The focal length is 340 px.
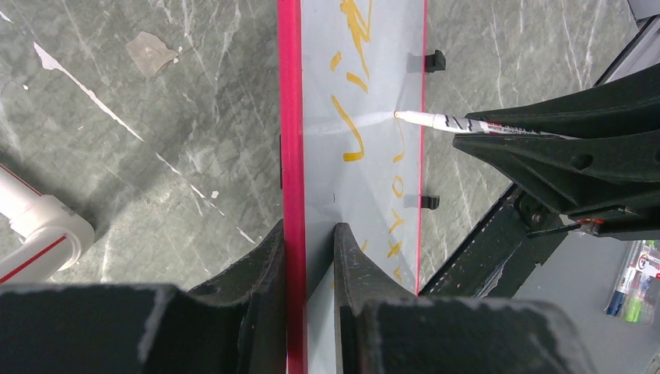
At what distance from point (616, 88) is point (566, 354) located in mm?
180

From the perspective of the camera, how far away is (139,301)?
34 millimetres

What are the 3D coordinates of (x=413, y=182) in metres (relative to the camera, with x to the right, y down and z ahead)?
(0.082, -0.006, 0.325)

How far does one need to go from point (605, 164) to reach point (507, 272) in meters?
0.352

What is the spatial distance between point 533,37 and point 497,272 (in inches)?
12.12

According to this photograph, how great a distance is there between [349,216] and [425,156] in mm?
256

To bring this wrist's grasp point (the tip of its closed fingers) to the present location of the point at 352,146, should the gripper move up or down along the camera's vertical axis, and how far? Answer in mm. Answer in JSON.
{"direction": "up", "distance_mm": 37}

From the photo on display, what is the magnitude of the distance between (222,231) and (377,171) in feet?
0.594

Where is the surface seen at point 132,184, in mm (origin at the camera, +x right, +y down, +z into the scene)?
(-169, -4, 288)

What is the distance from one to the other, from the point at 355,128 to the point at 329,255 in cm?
6.3

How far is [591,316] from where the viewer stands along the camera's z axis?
20.87 inches

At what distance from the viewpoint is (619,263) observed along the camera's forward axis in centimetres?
53.8

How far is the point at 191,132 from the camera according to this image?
298 mm

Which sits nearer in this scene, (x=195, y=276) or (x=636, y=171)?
(x=636, y=171)

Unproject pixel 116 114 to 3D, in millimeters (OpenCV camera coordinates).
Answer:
(-177, -62, 277)

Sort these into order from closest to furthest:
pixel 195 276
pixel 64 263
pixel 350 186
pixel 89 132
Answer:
pixel 350 186 < pixel 64 263 < pixel 89 132 < pixel 195 276

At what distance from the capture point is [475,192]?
42.1cm

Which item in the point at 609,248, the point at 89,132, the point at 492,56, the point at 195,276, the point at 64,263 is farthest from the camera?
the point at 609,248

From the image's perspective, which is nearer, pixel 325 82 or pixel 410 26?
pixel 325 82

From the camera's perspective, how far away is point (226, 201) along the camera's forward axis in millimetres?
316

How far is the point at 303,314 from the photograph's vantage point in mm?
114

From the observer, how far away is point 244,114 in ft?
1.025

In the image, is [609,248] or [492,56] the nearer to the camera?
[492,56]

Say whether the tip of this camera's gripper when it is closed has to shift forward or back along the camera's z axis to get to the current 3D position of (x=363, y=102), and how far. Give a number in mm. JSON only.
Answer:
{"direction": "forward", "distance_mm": 22}

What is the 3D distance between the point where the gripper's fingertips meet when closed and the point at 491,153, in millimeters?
127

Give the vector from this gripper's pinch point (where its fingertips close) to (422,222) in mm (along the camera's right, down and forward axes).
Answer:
(117, 22, 251)

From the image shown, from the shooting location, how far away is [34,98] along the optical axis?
10.13 inches
